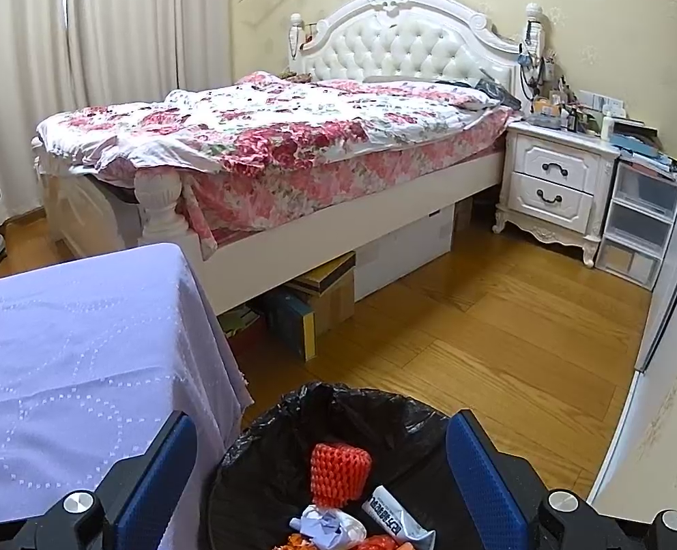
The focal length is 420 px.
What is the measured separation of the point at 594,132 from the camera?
171.4cm

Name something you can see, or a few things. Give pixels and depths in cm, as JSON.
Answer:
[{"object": "bed", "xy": [295, 144], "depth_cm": 94.0}, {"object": "black-lined trash bin", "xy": [254, 471], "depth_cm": 38.2}]

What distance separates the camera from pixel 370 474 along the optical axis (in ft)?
1.397

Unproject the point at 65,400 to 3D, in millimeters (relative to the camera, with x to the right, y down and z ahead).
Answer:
(-206, 91, 259)

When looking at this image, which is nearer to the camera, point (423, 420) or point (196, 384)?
point (196, 384)

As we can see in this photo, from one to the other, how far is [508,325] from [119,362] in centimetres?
127.2

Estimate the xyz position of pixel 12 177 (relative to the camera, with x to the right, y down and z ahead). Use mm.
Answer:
(-2209, -732, 2194)

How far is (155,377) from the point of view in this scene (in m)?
0.283

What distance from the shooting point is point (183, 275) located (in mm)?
445

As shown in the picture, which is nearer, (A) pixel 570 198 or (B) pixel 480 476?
(B) pixel 480 476

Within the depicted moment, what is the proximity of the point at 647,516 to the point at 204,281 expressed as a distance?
0.887 metres

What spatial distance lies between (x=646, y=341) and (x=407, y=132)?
1.041 meters

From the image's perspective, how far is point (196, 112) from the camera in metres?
1.143

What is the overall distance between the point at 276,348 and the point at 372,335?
0.966 feet

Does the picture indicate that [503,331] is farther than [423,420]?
Yes

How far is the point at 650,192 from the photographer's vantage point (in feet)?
4.702

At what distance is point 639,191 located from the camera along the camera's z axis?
1470mm

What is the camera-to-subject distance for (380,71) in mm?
2461
